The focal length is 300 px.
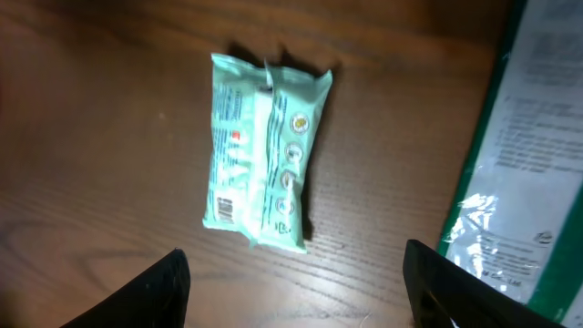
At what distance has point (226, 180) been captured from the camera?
0.667ft

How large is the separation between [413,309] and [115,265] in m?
0.296

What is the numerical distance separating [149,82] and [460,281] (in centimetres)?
23.8

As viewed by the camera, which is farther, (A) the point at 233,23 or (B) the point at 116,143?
(B) the point at 116,143

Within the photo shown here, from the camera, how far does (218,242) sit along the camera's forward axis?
0.814 feet

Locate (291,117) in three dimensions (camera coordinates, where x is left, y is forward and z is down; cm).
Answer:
(-0.1, 18.0, -2.8)

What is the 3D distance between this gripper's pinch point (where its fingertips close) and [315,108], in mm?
107

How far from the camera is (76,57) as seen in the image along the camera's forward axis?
0.801 ft

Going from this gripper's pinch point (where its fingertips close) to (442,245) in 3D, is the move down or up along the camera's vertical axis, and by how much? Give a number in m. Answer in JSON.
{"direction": "down", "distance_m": 0.020}

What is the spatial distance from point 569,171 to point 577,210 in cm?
2.2

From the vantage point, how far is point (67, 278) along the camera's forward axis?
12.43 inches

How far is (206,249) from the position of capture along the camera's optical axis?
0.253 m

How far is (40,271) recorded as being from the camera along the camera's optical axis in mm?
326

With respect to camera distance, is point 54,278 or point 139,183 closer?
point 139,183

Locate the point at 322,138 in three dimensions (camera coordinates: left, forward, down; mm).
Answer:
(-23, 203, -16)

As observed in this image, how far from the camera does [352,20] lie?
181 millimetres

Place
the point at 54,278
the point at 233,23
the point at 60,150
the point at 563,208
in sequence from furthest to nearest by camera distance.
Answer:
the point at 54,278, the point at 60,150, the point at 233,23, the point at 563,208

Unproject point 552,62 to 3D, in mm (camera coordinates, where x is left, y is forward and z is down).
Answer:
(-141, 157, -54)

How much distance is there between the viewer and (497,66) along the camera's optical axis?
16.5cm

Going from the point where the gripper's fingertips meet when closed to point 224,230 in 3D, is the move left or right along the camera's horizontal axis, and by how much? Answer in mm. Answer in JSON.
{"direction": "left", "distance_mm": 50}

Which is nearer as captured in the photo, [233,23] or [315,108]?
[315,108]

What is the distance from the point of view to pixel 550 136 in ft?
0.537

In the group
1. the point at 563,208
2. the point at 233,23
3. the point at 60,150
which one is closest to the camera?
the point at 563,208

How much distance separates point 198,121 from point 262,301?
158 millimetres

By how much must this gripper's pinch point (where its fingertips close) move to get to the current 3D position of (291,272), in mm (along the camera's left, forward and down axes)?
(-3, 141, 53)

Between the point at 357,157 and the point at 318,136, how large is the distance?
30mm
